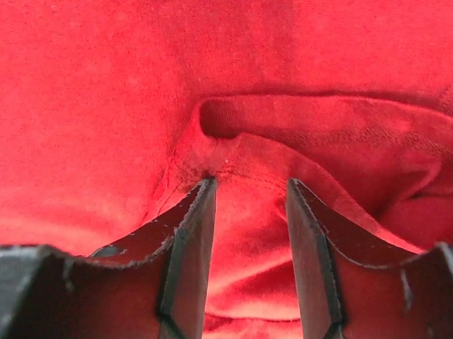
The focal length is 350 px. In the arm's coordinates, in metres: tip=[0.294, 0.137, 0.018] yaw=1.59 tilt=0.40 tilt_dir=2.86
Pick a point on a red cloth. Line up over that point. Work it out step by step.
Red cloth: pixel (147, 59)
Going straight down, the gripper lands at: (249, 185)
Gap right in the image ~ -0.035 m
Gap up in the image ~ 0.056 m
Image right, in the arm's axes = (cos(yaw), sin(yaw)) = (cos(1.59), sin(1.59)) = (-0.019, 1.000)
Image up, in the arm's axes = (-sin(yaw), cos(yaw)) = (-1.000, -0.019)
Move = gap right * image right + gap up * image up = -0.035 * (-0.019, 1.000) + 0.056 * (-1.000, -0.019) = (-0.055, -0.036) m
Goal = tip + move = (0.294, 0.137) + (-0.055, -0.036) = (0.239, 0.101) m
Distance to move = sqrt((-0.055)**2 + (-0.036)**2) = 0.066 m
Lined up to begin with (within 0.02 m)? 0.066 >= 0.02, so no
